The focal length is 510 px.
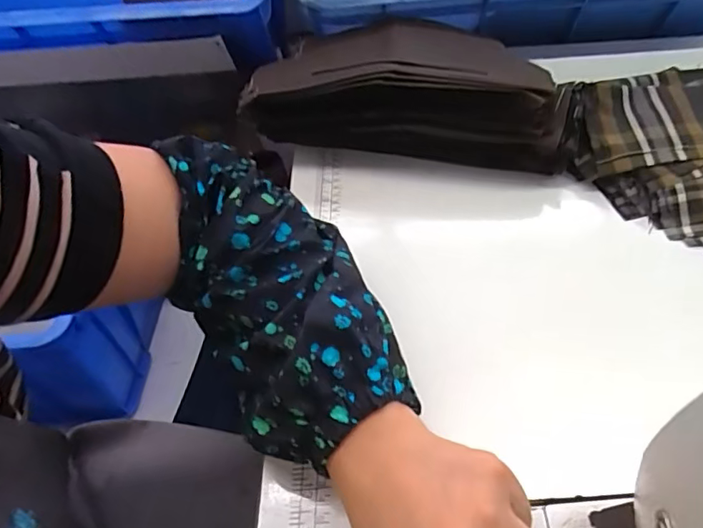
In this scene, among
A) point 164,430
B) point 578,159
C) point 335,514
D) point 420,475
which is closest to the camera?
point 420,475

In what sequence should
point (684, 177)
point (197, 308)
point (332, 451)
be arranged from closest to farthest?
point (332, 451) → point (197, 308) → point (684, 177)

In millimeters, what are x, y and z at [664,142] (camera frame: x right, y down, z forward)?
(272, -105, 419)

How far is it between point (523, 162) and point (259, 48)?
0.327m

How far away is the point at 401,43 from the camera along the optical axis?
1.793 ft

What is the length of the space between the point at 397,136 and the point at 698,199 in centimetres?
25.8

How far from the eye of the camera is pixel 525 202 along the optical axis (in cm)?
43.5

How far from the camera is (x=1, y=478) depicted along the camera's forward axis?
0.828 feet

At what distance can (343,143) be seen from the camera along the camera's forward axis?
0.486 meters

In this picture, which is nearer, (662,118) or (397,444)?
(397,444)

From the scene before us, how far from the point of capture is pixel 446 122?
1.457 ft

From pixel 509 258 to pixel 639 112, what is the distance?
0.173 meters

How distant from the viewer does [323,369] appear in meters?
0.264

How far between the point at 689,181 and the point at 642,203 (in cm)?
3.9

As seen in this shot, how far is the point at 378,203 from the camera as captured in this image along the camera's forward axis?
46.7 cm

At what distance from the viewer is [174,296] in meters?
0.350

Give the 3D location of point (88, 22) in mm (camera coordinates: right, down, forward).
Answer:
(-264, -243, 577)

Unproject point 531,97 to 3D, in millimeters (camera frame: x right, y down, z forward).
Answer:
(151, -137, 417)

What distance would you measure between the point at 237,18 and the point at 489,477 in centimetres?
52.7

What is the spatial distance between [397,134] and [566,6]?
28.2cm

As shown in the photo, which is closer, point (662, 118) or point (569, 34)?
point (662, 118)

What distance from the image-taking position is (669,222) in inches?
15.58

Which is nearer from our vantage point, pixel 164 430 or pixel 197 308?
pixel 197 308
